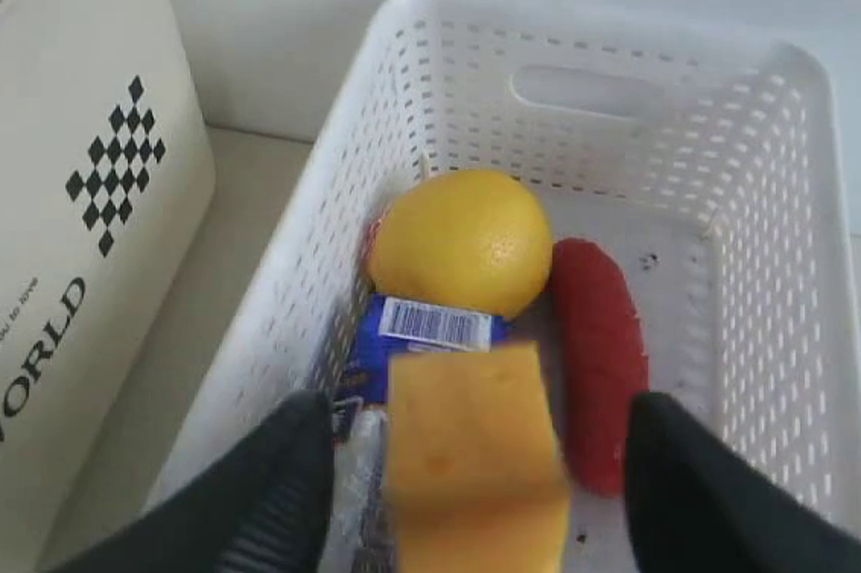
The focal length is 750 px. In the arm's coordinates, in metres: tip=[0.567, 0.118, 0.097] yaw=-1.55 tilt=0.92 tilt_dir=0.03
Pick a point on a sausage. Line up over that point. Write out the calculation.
Sausage: pixel (600, 357)
Spot straight below the gripper: (476, 571)
Offset right in the picture ~ 0.039 m
Offset up in the picture ~ 0.060 m
Picture right, in the arm's axes = (cos(yaw), sin(yaw)) = (cos(-1.55), sin(-1.55)) = (0.021, -1.000)
Picture up, in the arm's axes = (-sin(yaw), cos(yaw)) = (1.000, 0.021)
Move = offset right * picture right + offset up * picture up = 0.039 * (0.021, -1.000) + 0.060 * (1.000, 0.021) = (0.061, -0.038) m
Goal = tip + move = (0.567, 0.118) + (0.061, -0.038) = (0.628, 0.080) m
Distance to move = sqrt(0.061**2 + (-0.038)**2) = 0.072 m
Lined up before moving (within 0.02 m)? 0.072 >= 0.02, so no
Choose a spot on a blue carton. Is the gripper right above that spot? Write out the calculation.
Blue carton: pixel (425, 335)
Spot straight below the gripper: (476, 571)
Offset right in the picture ~ -0.016 m
Offset up in the picture ~ 0.056 m
Picture right, in the arm's axes = (cos(yaw), sin(yaw)) = (cos(-1.55), sin(-1.55)) = (0.021, -1.000)
Picture up, in the arm's axes = (-sin(yaw), cos(yaw)) = (1.000, 0.021)
Move = offset right * picture right + offset up * picture up = -0.016 * (0.021, -1.000) + 0.056 * (1.000, 0.021) = (0.056, 0.017) m
Goal = tip + move = (0.567, 0.118) + (0.056, 0.017) = (0.623, 0.135) m
Distance to move = sqrt(0.056**2 + 0.017**2) = 0.059 m
Lined up (within 0.02 m)? 0.059 >= 0.02, so no
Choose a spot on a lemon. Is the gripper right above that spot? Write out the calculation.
Lemon: pixel (460, 239)
Spot straight below the gripper: (476, 571)
Offset right in the picture ~ -0.006 m
Offset up in the picture ~ 0.088 m
Picture right, in the arm's axes = (cos(yaw), sin(yaw)) = (cos(-1.55), sin(-1.55)) = (0.021, -1.000)
Picture up, in the arm's axes = (-sin(yaw), cos(yaw)) = (1.000, 0.021)
Move = offset right * picture right + offset up * picture up = -0.006 * (0.021, -1.000) + 0.088 * (1.000, 0.021) = (0.088, 0.008) m
Goal = tip + move = (0.567, 0.118) + (0.088, 0.008) = (0.655, 0.126) m
Distance to move = sqrt(0.088**2 + 0.008**2) = 0.088 m
Lined up (within 0.02 m)? 0.088 >= 0.02, so no
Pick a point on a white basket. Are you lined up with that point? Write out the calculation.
White basket: pixel (753, 283)
Spot straight below the gripper: (476, 571)
Offset right in the picture ~ 0.091 m
Offset up in the picture ~ 0.084 m
Picture right, in the arm's axes = (cos(yaw), sin(yaw)) = (cos(-1.55), sin(-1.55)) = (0.021, -1.000)
Picture up, in the arm's axes = (-sin(yaw), cos(yaw)) = (1.000, 0.021)
Move = offset right * picture right + offset up * picture up = 0.091 * (0.021, -1.000) + 0.084 * (1.000, 0.021) = (0.086, -0.089) m
Goal = tip + move = (0.567, 0.118) + (0.086, -0.089) = (0.653, 0.029) m
Distance to move = sqrt(0.086**2 + (-0.089)**2) = 0.124 m
Lined up (within 0.02 m)? 0.124 >= 0.02, so no
